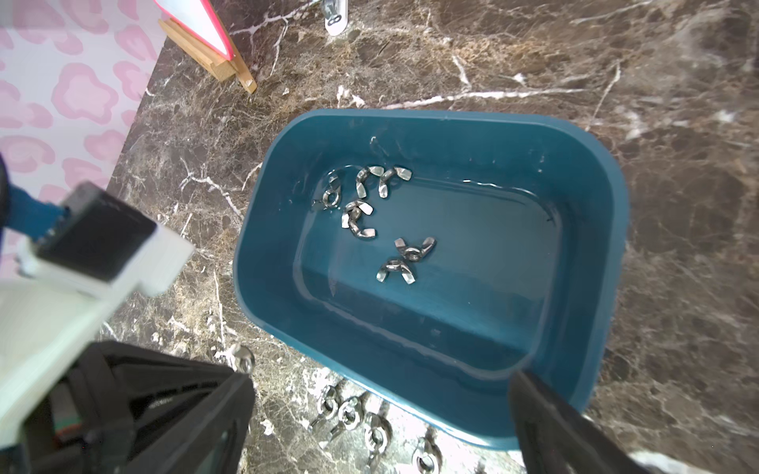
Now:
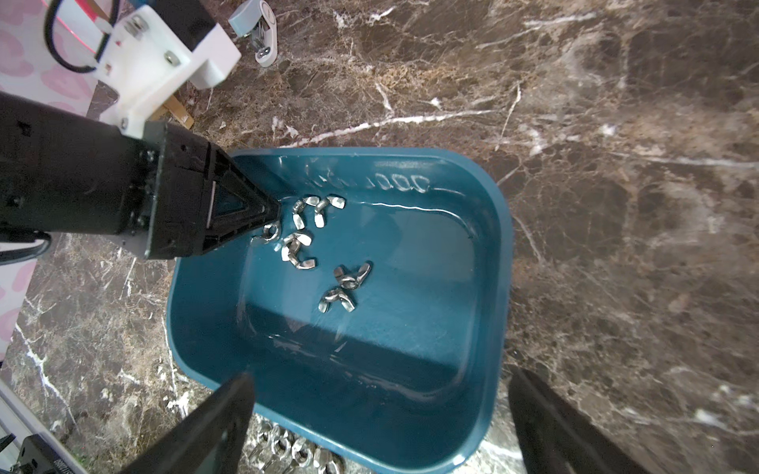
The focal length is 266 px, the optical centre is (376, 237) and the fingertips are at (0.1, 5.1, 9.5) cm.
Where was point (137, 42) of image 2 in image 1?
out of view
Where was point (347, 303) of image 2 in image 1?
[408, 275]
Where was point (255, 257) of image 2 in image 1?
[313, 221]
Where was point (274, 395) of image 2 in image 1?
[332, 350]
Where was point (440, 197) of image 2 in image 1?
[522, 174]
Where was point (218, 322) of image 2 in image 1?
[277, 279]
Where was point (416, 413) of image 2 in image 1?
[474, 390]
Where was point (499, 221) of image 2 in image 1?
[611, 196]
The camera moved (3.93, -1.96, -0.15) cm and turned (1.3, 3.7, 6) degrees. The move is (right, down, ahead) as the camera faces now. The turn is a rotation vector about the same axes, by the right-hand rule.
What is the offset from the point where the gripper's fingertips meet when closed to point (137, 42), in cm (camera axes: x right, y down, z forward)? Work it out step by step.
Match in image 1: out of view, so can't triangulate
Depth by eye ≈ 14.4 cm
Right of the camera ≈ -13.0 cm
Down from the camera ≈ -9.9 cm
Offset = (right, down, depth) - fingertips = (-13.0, -9.9, 14.4) - (0.1, 5.1, 9.5) = (-13.1, -15.0, 4.9) cm
Would the fingertips close on that exact spot? no
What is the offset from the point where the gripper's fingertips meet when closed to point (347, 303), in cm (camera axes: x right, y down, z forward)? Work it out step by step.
Match in image 1: (408, 275)
Lens distortion: small
Corrected for the turn = (408, 275) rotated by (-1.3, -3.7, -6) degrees = (395, 278)
Disparity in x = 395 - 347 = 48 px
Pixels from centre = 395 - 376 = 19 px
Depth = (focal length * move right - pixels from centre * move ahead) / disparity = (266 * 3.93 - 19 * (-0.15)) / 48 = (1045.38 - (-2.85)) / 48 = 1048.23 / 48 = 21.8 cm
Right of the camera ≈ -2.3 cm
Down from the camera ≈ 5.1 cm
Offset = (right, down, depth) - fingertips = (-2.3, 5.1, 21.8) - (0.1, 5.1, 9.5) = (-2.4, 0.0, 12.3) cm
Would the fingertips close on that exact spot? no
